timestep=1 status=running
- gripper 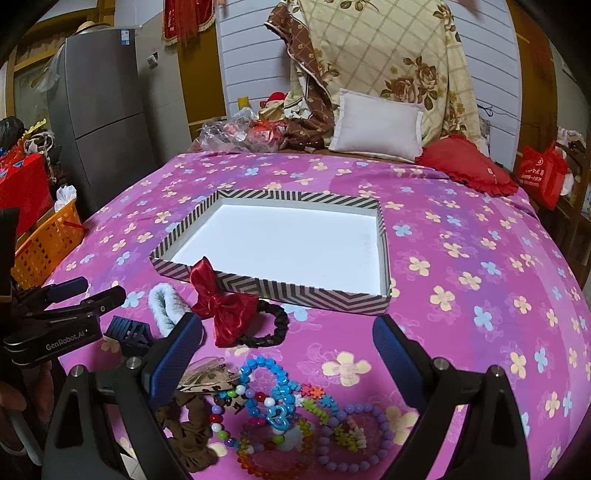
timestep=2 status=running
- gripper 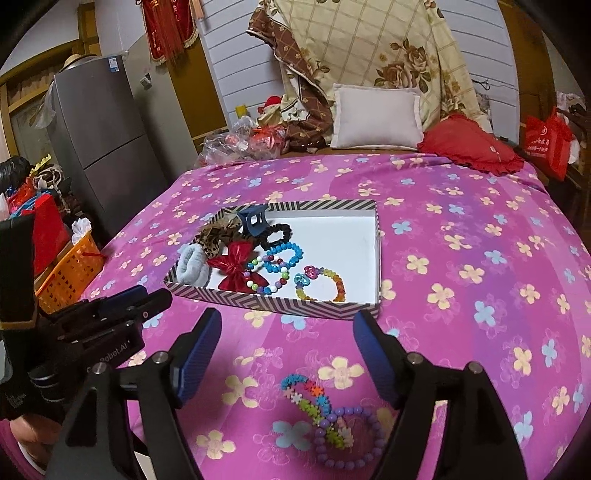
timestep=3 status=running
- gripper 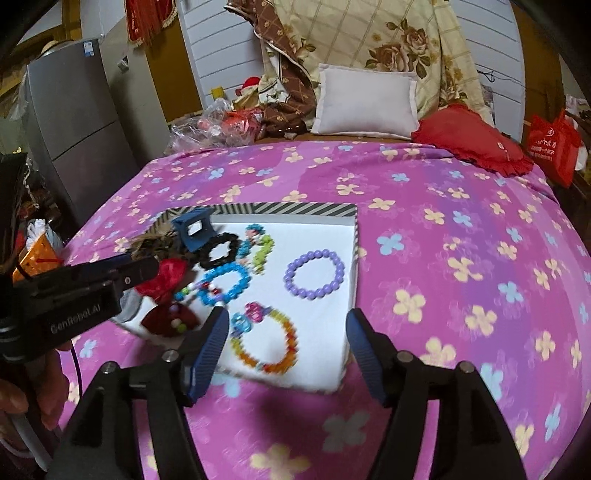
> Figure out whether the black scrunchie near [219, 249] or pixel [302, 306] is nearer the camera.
pixel [302, 306]
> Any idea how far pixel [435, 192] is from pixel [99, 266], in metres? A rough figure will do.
0.48
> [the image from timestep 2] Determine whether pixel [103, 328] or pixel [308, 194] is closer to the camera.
pixel [103, 328]
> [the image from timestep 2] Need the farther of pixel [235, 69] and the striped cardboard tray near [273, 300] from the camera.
pixel [235, 69]
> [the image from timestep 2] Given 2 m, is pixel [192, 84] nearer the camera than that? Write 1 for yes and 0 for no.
1
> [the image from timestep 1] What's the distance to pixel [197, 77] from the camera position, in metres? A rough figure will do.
1.05
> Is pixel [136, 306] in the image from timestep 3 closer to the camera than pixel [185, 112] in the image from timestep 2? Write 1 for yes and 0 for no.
1
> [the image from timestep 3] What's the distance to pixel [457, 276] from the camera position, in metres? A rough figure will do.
0.21
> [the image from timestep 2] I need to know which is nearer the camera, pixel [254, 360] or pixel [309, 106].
pixel [254, 360]
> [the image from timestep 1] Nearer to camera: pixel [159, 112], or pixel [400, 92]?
pixel [400, 92]
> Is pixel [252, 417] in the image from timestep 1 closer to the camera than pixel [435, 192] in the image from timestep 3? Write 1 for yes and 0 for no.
1
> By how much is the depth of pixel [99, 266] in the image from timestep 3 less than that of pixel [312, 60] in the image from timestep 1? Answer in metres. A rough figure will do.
0.58
